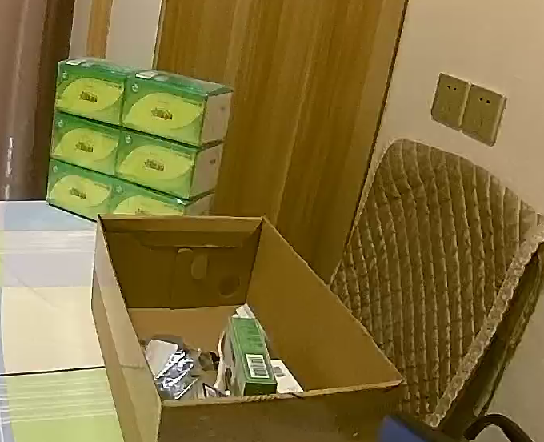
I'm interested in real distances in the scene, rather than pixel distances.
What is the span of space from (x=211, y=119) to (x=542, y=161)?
53.3 cm

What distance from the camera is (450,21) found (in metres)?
1.069

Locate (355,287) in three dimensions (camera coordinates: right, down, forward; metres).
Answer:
(0.169, 0.131, 1.188)

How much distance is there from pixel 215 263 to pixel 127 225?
128 millimetres

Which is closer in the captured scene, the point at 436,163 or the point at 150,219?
the point at 150,219

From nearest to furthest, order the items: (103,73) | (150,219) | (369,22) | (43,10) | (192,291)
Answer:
(150,219) → (192,291) → (103,73) → (369,22) → (43,10)

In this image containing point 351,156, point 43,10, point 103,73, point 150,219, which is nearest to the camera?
point 150,219

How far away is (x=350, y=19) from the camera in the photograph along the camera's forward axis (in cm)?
111.6

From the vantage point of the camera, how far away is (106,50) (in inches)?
49.68

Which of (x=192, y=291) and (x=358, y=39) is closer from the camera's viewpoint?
(x=192, y=291)

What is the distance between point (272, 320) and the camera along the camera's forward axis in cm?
72.3

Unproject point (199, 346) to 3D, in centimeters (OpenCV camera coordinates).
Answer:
(-8.4, 14.7, 69.1)

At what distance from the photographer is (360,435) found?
0.487m

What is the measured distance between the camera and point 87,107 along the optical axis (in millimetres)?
885

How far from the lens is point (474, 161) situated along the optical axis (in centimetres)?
103.4

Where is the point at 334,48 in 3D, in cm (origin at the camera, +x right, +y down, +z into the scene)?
(12.7, -33.5, 112.8)

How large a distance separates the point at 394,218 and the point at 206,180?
0.397 meters

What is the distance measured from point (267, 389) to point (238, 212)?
0.676m

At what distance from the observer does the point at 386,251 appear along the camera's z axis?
1.130m

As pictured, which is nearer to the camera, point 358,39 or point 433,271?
point 433,271

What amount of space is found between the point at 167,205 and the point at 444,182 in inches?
19.10

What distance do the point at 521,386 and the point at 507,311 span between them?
148 mm

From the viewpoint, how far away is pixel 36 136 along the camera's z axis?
172.4 cm
